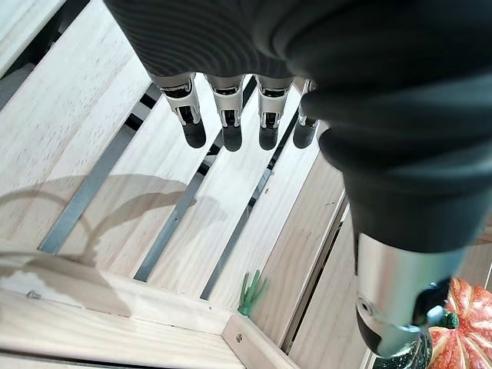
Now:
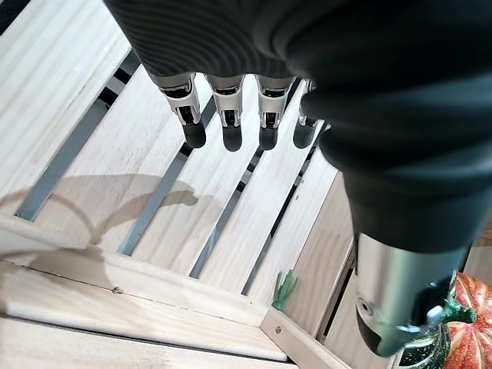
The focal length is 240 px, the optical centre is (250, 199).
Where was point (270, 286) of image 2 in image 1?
[236, 288]
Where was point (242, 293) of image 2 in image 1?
[201, 297]
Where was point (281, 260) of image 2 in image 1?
[248, 259]
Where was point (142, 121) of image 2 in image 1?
[71, 96]
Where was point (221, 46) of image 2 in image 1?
on the gripper
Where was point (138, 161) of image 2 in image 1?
[66, 142]
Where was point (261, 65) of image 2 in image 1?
on the gripper
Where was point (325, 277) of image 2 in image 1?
[295, 279]
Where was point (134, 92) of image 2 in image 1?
[60, 62]
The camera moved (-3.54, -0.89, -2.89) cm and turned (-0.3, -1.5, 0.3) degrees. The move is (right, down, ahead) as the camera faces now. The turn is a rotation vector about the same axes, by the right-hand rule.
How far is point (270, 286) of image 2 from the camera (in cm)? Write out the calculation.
Match in image 1: (236, 288)
Lens distortion: small
With the camera's turn undone = (236, 288) rotated by (0.3, 1.5, -0.3) degrees = (243, 287)
Disparity in x = 243 − 270 = -27 px
Pixels from centre = 243 − 250 = -7 px
Depth = (focal length × move right − pixels from centre × move ahead) ÷ disparity = (240 × (-3.54) − (-7) × (-2.89)) ÷ (-27) = (-849.6 − 20.23) ÷ (-27) = -869.83 ÷ (-27) = 32.2 cm
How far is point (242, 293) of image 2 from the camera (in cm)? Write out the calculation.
Match in image 1: (201, 297)
Lens distortion: small
With the camera's turn undone = (201, 297) rotated by (0.3, 1.5, -0.3) degrees = (208, 295)
Disparity in x = 208 − 242 = -34 px
Pixels from centre = 208 − 250 = -42 px
Depth = (focal length × move right − pixels from centre × move ahead) ÷ disparity = (240 × (-3.54) − (-42) × (-2.89)) ÷ (-34) = (-849.6 − 121.38) ÷ (-34) = -970.98 ÷ (-34) = 28.6 cm
